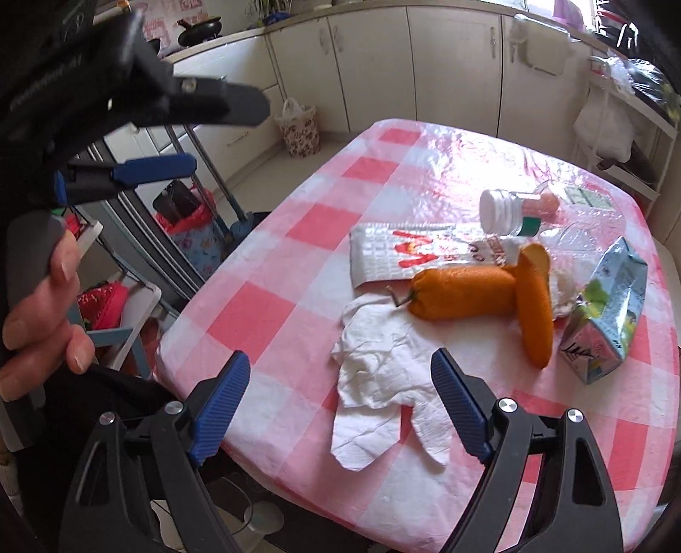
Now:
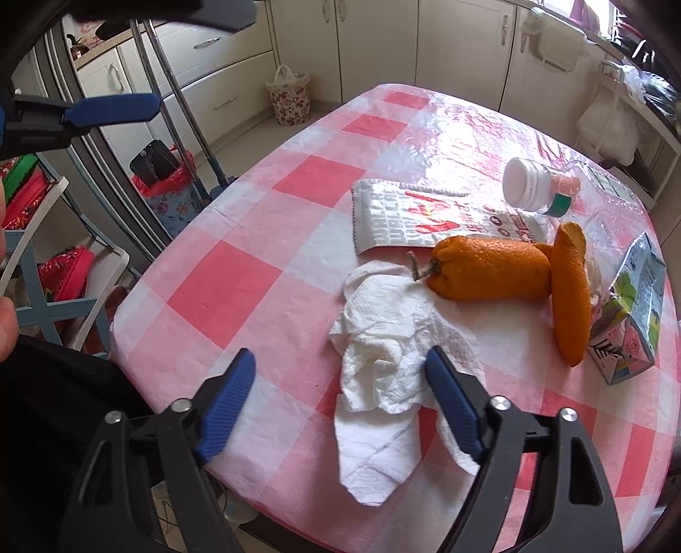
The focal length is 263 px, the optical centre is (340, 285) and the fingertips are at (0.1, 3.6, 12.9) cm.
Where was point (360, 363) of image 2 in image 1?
[352, 373]
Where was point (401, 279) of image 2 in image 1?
[386, 307]
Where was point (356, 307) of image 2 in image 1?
[350, 332]
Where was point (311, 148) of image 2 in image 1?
[316, 196]
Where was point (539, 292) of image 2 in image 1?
[507, 308]
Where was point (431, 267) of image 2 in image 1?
[410, 295]
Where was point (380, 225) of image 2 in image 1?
[369, 264]
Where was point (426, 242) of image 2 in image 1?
[407, 274]
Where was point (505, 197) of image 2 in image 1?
[481, 225]
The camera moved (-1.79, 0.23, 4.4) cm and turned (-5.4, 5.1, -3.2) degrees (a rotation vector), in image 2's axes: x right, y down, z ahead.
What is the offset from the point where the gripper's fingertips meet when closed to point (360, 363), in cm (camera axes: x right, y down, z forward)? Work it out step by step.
Match in image 1: (352, 373)
Lens distortion: small
With the camera's turn undone = (352, 373) rotated by (5.4, -5.1, 3.2) degrees = (324, 346)
Disparity in x = 324 - 360 = -36 px
Pixels from centre = 324 - 340 = -16 px
Depth = (focal length * move right - pixels from centre * move ahead) / disparity = (263 * (-1.79) - (-16) * 4.4) / (-36) = (-470.77 - (-70.4)) / (-36) = -400.37 / (-36) = 11.1 cm
Right of the camera = (x - centre x) * depth / focal length = (360 - 340) * 11.1 / 263 = 0.8 cm
Down from the camera = (y - centre y) * depth / focal length = (363 - 285) * 11.1 / 263 = 3.3 cm
From the fingertips = (right, down, depth) - fingertips = (0.8, 3.3, 11.1) - (0.1, 3.6, 12.9) = (0.7, -0.3, -1.8) cm
Between the fingers? yes
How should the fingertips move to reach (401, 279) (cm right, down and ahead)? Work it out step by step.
Match in image 1: (386, 307)
Lens distortion: small
With the camera's turn undone = (386, 307) rotated by (5.4, -5.1, 3.2) degrees = (361, 284)
Disparity in x = 361 - 401 = -40 px
Pixels from centre = 361 - 340 = 21 px
Depth = (focal length * move right - pixels from centre * move ahead) / disparity = (263 * (-1.79) - 21 * 4.4) / (-40) = (-470.77 - 92.4) / (-40) = -563.17 / (-40) = 14.1 cm
Right of the camera = (x - centre x) * depth / focal length = (401 - 340) * 14.1 / 263 = 3.3 cm
Down from the camera = (y - centre y) * depth / focal length = (279 - 285) * 14.1 / 263 = -0.3 cm
From the fingertips = (right, down, depth) - fingertips = (3.3, -0.3, 14.1) - (0.1, 3.6, 12.9) = (3.2, -3.9, 1.2) cm
Between the fingers? no
